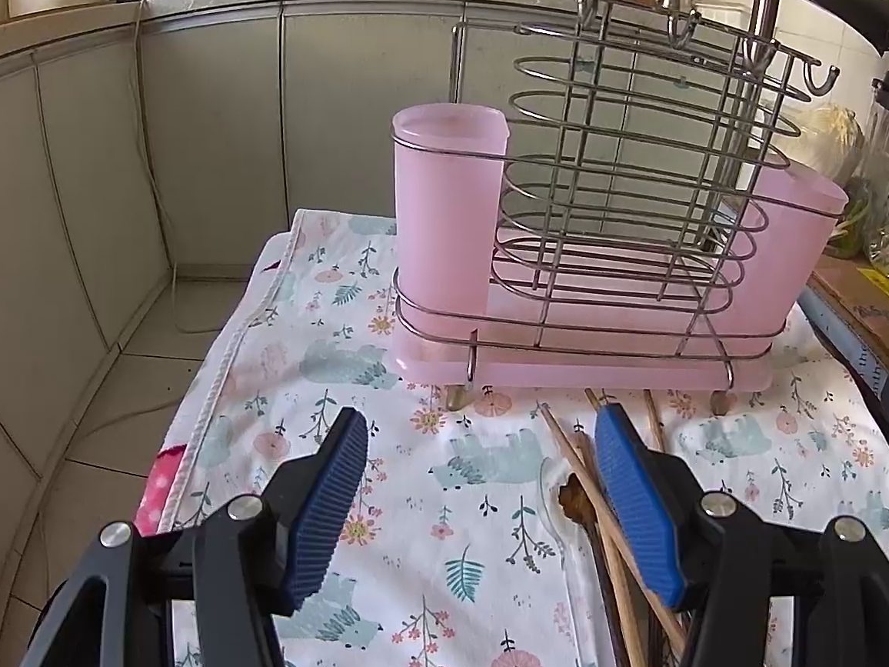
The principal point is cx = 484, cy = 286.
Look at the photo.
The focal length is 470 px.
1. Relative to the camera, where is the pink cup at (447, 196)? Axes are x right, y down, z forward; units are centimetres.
[-1.7, -4.7, 22.6]
